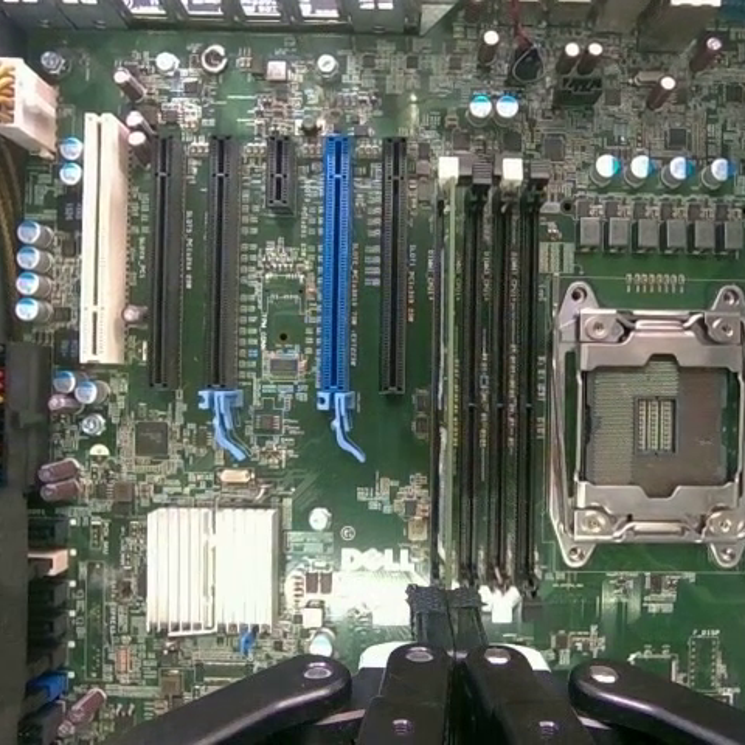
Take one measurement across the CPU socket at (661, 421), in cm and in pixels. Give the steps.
Actual size ≈ 8.3 cm
Edges: (661, 311), (661, 542)
Size in the image = 542 - 311 = 231 px
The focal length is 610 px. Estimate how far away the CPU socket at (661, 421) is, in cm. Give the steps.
Depth = focal length * actual size / size in the image = 610 * 8.3 / 231 = 21.9 cm
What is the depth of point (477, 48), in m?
0.224
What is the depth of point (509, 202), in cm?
21.3
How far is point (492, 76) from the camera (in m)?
0.224
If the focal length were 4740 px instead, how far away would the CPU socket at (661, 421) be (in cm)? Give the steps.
Depth = focal length * actual size / size in the image = 4740 * 8.3 / 231 = 170.3 cm
